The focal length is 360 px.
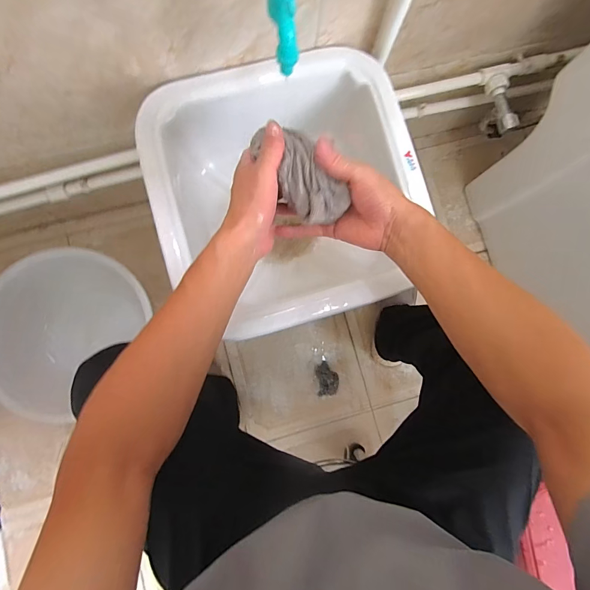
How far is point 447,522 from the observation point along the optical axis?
420 mm

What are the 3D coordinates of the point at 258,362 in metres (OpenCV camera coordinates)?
(-0.086, 0.161, 0.863)

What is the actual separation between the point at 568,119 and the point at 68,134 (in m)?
0.817

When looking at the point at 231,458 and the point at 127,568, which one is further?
the point at 231,458

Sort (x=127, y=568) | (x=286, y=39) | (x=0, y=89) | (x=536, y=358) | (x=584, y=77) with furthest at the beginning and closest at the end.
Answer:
(x=584, y=77), (x=0, y=89), (x=286, y=39), (x=536, y=358), (x=127, y=568)

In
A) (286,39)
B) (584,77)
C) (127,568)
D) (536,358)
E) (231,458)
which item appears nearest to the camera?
(127,568)

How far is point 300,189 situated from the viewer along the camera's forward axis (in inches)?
15.37

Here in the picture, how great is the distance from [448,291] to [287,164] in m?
0.212

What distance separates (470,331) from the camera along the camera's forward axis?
0.352 metres

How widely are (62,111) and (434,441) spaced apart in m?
0.696

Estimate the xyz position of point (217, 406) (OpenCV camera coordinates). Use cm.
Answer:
(-17.0, 24.6, 80.0)

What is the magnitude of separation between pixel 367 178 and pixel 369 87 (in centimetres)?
27.0

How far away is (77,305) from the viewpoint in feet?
2.873

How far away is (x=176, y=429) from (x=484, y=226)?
2.811 ft

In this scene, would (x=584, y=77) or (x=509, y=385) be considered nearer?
(x=509, y=385)

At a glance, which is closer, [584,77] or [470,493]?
[470,493]

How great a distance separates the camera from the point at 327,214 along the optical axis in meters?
0.397

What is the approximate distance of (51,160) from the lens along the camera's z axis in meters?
0.643

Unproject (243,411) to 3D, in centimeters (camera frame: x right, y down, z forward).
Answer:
(-12.1, 27.5, 85.5)

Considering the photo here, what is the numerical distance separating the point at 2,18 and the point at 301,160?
360mm

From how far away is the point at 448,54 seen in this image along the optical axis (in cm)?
65.1

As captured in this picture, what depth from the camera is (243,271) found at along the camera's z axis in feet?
1.219

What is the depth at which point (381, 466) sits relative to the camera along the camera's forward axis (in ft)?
1.611
